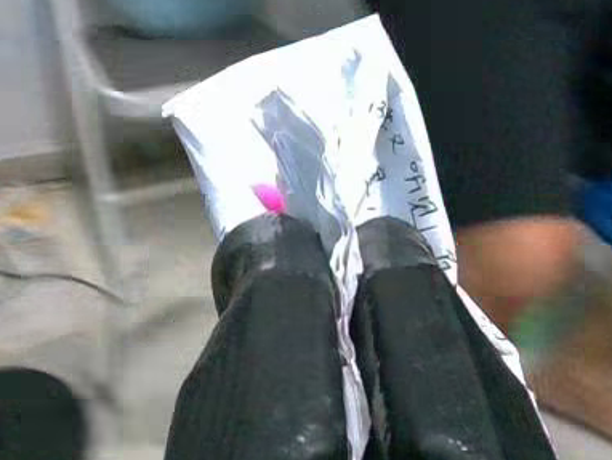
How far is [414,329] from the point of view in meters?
0.069

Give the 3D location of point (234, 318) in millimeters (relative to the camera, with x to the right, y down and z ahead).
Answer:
(-8, 9, 70)

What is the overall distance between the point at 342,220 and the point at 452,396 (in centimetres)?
3.4

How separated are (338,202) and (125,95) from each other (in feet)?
3.031

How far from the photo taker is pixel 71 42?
42.56 inches

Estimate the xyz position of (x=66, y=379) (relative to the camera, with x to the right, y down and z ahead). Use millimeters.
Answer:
(-373, 231, 1003)

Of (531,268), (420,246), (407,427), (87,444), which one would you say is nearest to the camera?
(407,427)

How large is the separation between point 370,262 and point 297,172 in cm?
2.0

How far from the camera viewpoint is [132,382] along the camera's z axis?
1.002 meters

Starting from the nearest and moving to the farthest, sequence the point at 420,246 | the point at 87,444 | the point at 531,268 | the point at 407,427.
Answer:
the point at 407,427 < the point at 420,246 < the point at 531,268 < the point at 87,444

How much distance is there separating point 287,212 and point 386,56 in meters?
0.032

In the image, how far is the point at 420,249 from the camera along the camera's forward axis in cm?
9.1

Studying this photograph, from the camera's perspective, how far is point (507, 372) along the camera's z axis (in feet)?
0.219

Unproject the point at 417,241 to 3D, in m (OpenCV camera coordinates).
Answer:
(0.016, 0.002, 0.094)

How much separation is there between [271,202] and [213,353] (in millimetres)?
35

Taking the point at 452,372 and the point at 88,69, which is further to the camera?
the point at 88,69

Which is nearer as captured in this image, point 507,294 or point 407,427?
point 407,427

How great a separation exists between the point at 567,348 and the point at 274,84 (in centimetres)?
94.6

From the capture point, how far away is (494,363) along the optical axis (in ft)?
0.219

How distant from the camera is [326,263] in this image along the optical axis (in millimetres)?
84

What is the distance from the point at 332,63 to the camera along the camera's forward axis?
10.4 centimetres

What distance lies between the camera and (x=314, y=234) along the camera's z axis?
9.1 centimetres
